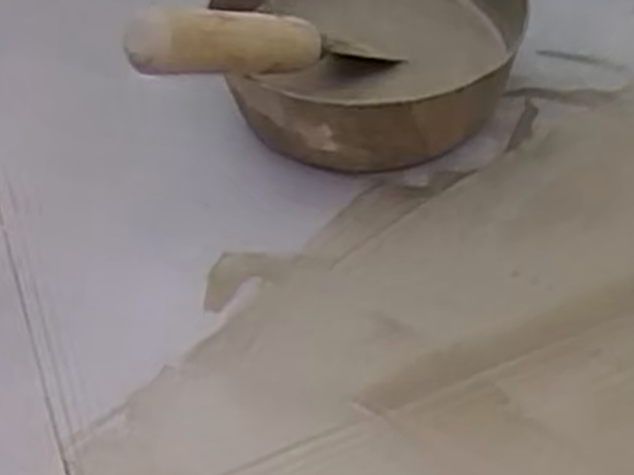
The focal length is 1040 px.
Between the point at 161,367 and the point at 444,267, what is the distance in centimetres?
15.3

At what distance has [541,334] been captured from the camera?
507 mm

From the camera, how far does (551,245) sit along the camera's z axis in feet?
1.81

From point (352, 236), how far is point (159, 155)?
0.14m

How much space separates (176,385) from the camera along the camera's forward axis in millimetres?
504

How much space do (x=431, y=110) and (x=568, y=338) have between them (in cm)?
13.8

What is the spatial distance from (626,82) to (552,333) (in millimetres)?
216

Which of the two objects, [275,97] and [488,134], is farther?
[488,134]

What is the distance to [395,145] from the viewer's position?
568 millimetres

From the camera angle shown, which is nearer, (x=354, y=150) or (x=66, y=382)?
(x=66, y=382)

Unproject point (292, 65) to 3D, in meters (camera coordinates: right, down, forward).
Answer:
(-0.013, -0.091, 0.549)

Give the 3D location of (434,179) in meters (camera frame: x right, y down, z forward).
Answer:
(0.066, -0.033, 0.585)

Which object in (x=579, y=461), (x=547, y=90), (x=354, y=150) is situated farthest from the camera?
(x=547, y=90)

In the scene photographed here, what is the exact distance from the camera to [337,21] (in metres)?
0.69

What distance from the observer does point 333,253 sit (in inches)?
21.79

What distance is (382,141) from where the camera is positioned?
1.844 ft

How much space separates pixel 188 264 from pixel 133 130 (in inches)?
4.46

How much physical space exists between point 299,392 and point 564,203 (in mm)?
188

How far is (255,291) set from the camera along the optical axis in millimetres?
538

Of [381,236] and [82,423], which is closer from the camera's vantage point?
[82,423]

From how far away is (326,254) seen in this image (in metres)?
0.55

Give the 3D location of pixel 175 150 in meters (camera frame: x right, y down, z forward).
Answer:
(-0.085, -0.052, 0.623)

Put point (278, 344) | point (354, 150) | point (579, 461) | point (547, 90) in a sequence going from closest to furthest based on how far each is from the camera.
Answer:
point (579, 461), point (278, 344), point (354, 150), point (547, 90)
